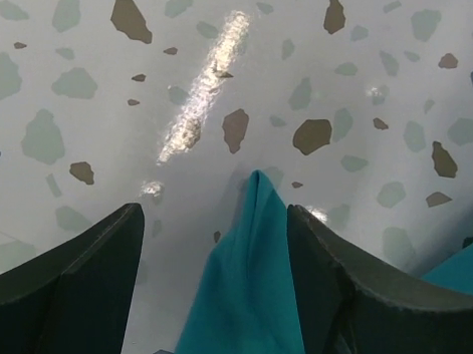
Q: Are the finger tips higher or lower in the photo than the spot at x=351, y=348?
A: The finger tips are higher in the photo.
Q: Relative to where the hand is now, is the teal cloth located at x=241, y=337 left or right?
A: It's right for the teal cloth located at x=241, y=337.
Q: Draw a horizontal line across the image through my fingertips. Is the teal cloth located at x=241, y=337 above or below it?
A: In the image, the teal cloth located at x=241, y=337 is below the fingertips.
